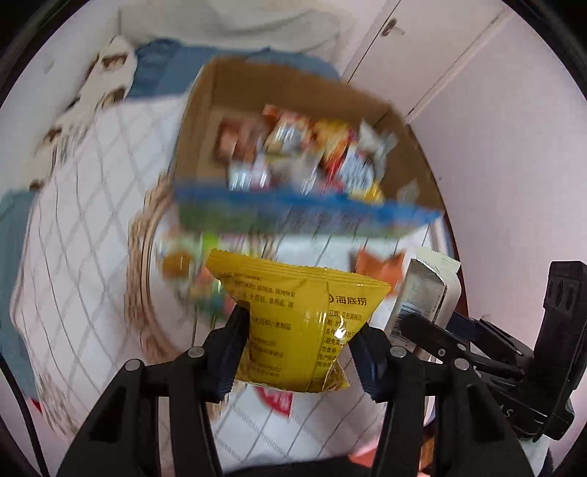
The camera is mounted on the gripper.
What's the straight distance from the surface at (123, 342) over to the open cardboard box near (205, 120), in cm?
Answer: 32.7 centimetres
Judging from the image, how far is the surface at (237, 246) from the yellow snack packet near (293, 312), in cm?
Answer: 20.1 centimetres
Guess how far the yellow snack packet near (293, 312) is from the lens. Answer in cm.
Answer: 8.5 centimetres
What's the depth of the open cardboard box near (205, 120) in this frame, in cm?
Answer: 27.8 centimetres
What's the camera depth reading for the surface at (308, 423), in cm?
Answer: 24.3 centimetres
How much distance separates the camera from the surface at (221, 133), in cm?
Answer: 27.6 centimetres
